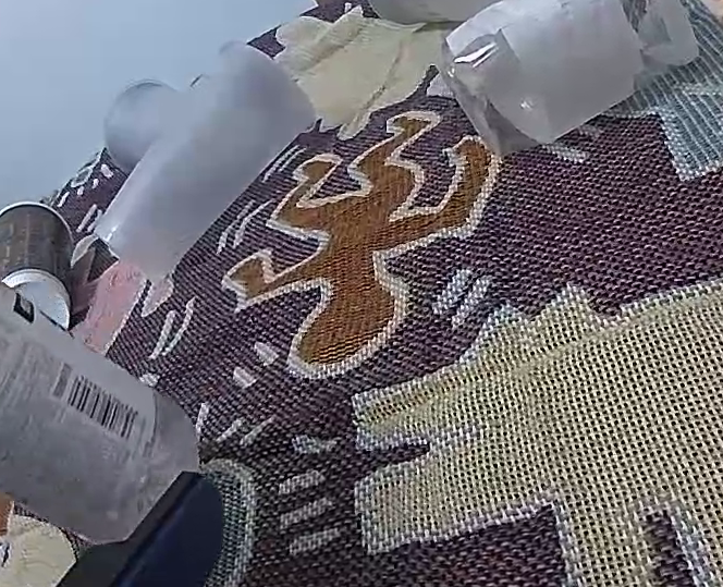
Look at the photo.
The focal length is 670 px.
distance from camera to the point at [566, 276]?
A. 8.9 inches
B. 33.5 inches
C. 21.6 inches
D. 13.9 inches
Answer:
A
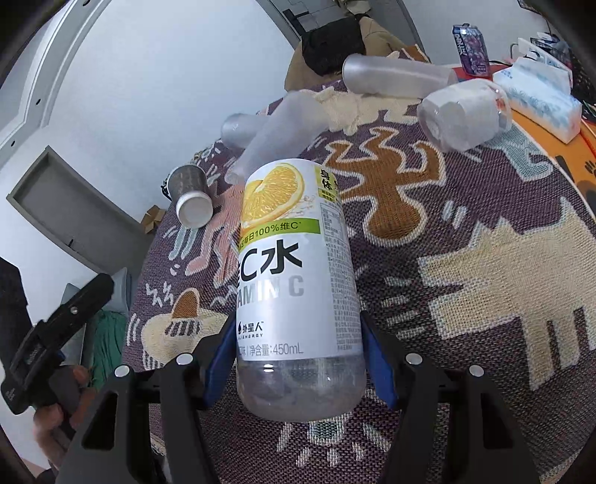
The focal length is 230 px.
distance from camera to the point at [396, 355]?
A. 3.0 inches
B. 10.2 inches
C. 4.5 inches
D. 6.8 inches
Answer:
A
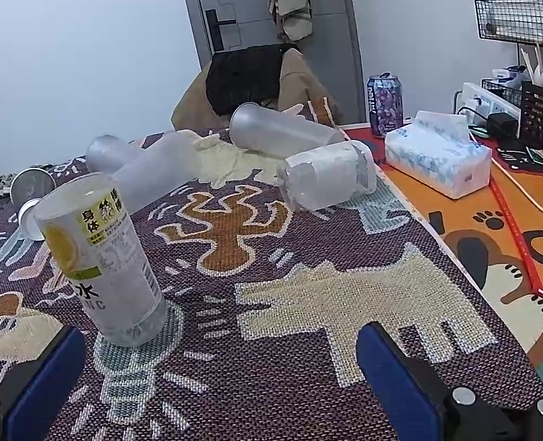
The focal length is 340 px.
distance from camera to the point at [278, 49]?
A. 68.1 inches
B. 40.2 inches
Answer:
B
